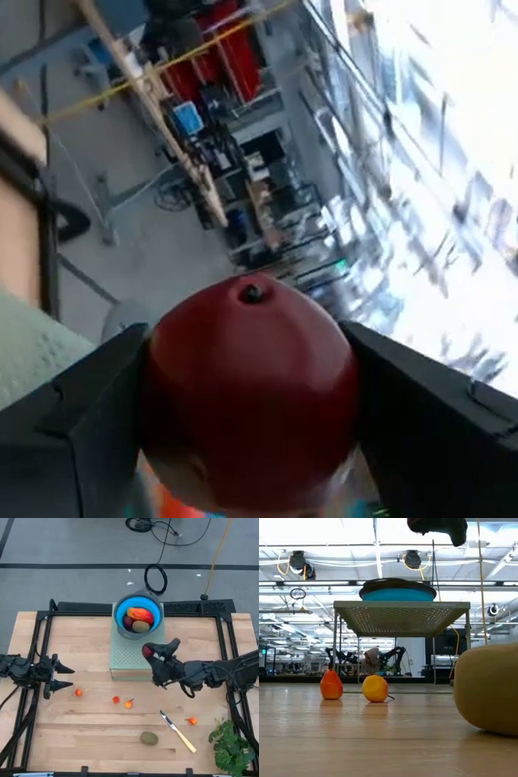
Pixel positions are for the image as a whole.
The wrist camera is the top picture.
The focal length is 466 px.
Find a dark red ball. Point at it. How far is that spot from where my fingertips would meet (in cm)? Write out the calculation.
Where the fingertips would meet: at (240, 341), depth ≈ 10.9 cm
Dark red ball: at (252, 377), depth ≈ 8.1 cm
Forward = object depth - fingertip depth = 8.1 - 10.9 = -2.8 cm
Right of the fingertips ≈ -0.1 cm
Down from the fingertips ≈ 0.2 cm
Straight-line distance = √(forward² + right² + down²) = √((-2.8)² + (-0.1)² + 0.2²) = 2.8 cm
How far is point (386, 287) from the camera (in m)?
4.944
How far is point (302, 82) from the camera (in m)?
5.146
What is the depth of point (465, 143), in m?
3.625
